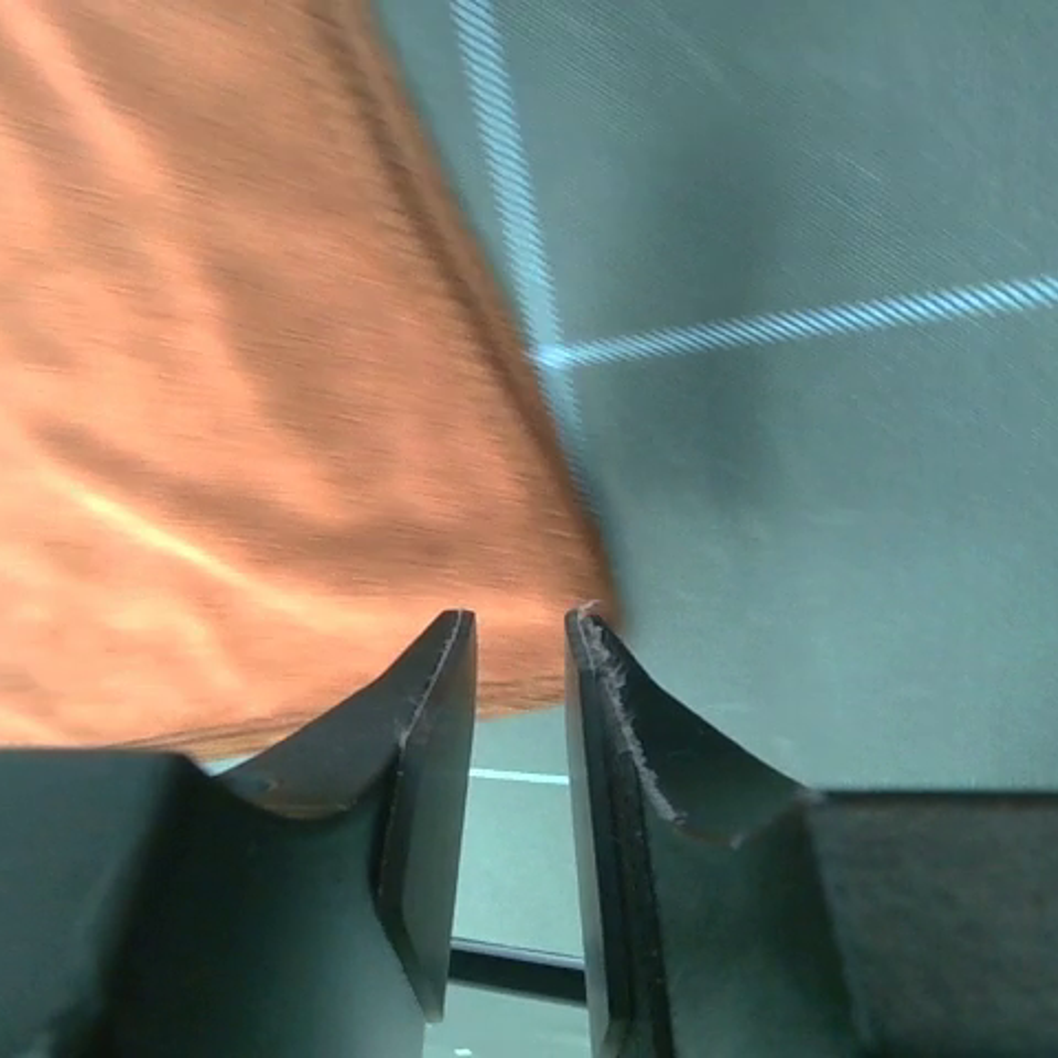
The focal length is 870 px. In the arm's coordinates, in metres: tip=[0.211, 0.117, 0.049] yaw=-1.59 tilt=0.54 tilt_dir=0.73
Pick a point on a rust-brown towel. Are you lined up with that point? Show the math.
Rust-brown towel: at (184, 413)
Spot straight below the gripper: (591, 530)
Offset right in the picture ~ -0.100 m
Offset up in the picture ~ 0.014 m
Picture right, in the arm's axes = (cos(yaw), sin(yaw)) = (cos(-1.59), sin(-1.59)) = (-0.019, -1.000)
Picture up, in the arm's axes = (-sin(yaw), cos(yaw)) = (1.000, -0.019)
Move = offset right * picture right + offset up * picture up = -0.100 * (-0.019, -1.000) + 0.014 * (1.000, -0.019) = (0.016, 0.100) m
Goal = tip + move = (0.211, 0.117) + (0.016, 0.100) = (0.227, 0.217) m
Distance to move = sqrt(0.016**2 + 0.100**2) = 0.101 m
Lined up (within 0.02 m)? 0.101 >= 0.02, so no
